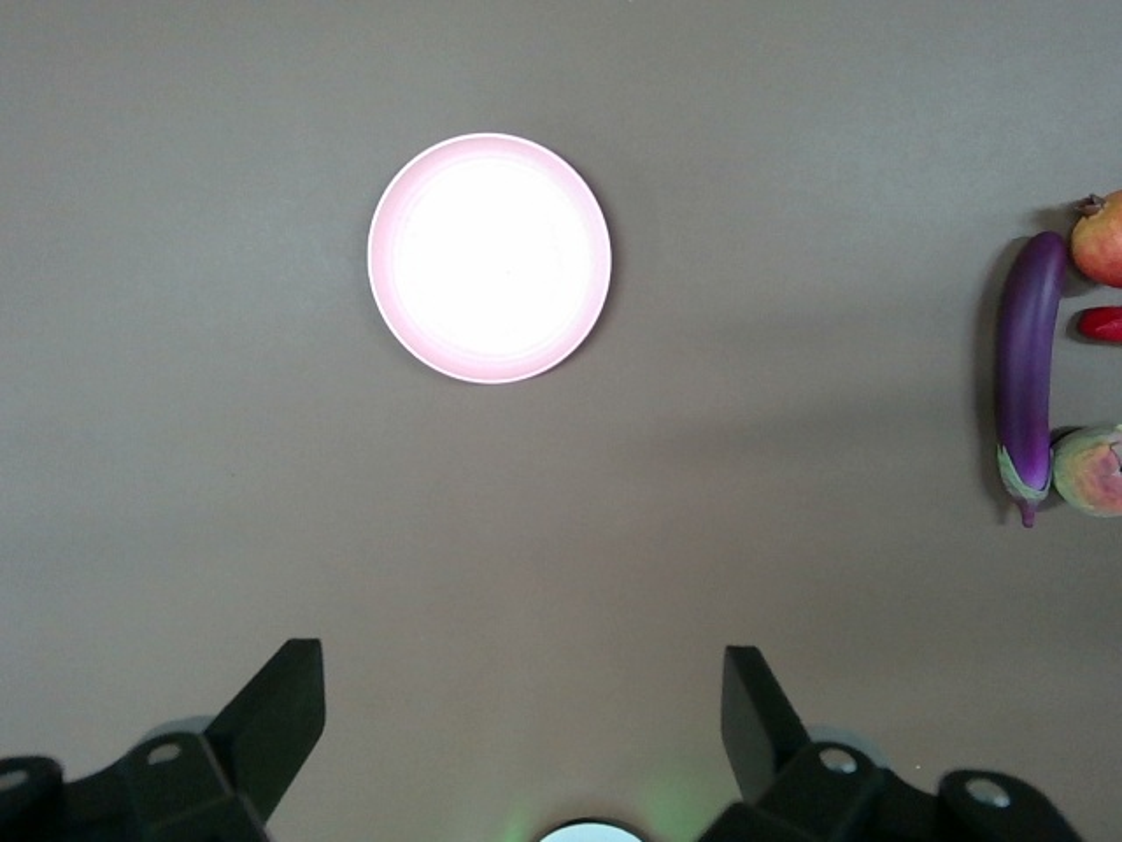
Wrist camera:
### I'd like to know the width of the pink plate. Measure in centimeters.
19.6cm

